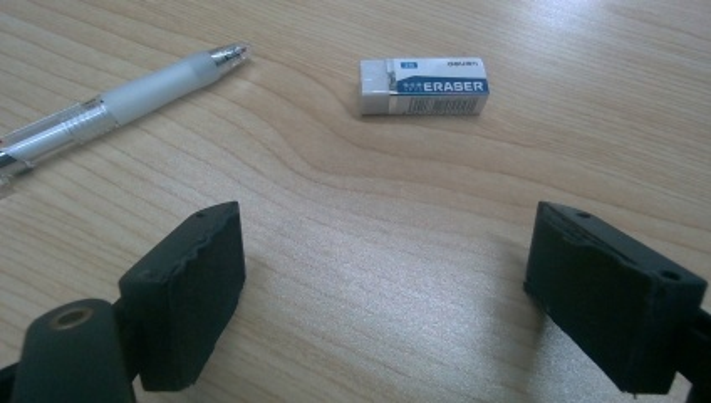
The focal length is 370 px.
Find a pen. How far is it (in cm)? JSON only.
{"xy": [93, 118], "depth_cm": 12.0}
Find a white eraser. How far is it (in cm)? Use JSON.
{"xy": [408, 86], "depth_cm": 12.3}
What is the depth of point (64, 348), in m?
0.050
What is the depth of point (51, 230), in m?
0.110
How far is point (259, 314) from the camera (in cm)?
10.0
